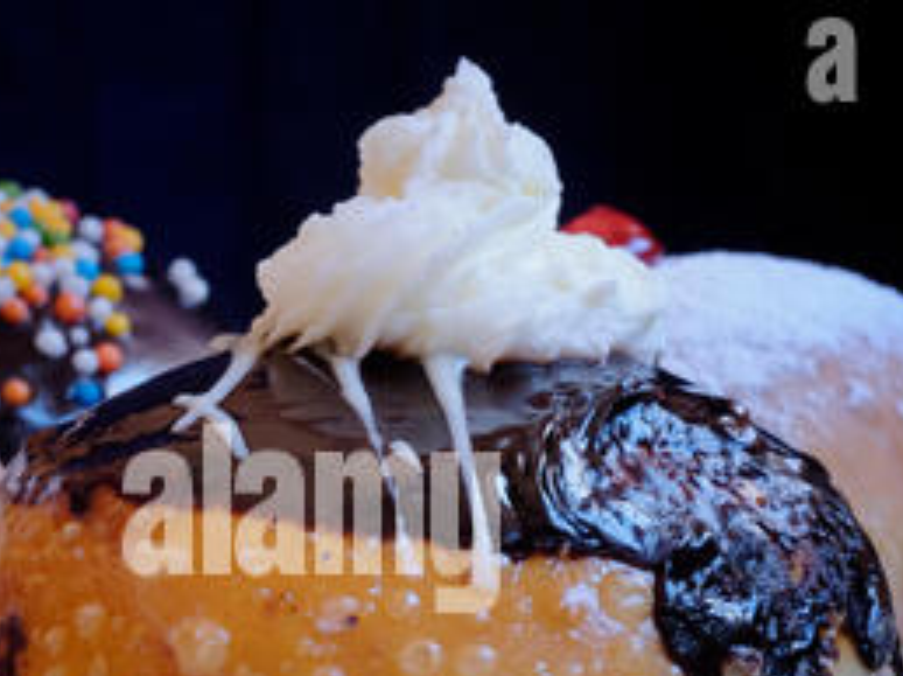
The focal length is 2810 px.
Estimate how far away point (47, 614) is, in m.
0.241
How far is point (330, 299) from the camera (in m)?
0.251
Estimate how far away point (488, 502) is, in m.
0.234
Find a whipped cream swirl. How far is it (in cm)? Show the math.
Pixel: (456, 250)
Edges: (260, 264), (652, 274)
Span in the image = sqrt((652 - 260)^2 + (274 - 264)^2) = 392 px
Real span: about 3.5 cm
Distance from the camera = focal length * real span / span in the image = 2810 * 3.5 / 392 = 25.1 cm
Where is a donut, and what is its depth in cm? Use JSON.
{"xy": [421, 618], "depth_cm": 23.0}
